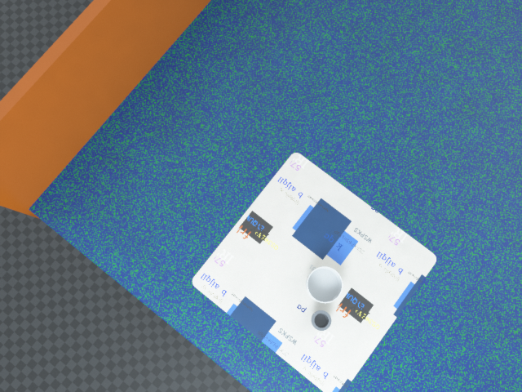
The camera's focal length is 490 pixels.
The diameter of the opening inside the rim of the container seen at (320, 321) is 0.024 metres.
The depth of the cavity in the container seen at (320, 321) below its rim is 0.021 metres.
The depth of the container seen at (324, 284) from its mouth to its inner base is 0.026 metres.
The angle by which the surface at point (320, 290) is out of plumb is 90 deg.
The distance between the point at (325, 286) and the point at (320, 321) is 0.061 metres.
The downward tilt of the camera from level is 79 deg.
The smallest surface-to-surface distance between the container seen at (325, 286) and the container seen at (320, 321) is 0.012 metres.
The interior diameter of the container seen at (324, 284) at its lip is 0.059 metres.
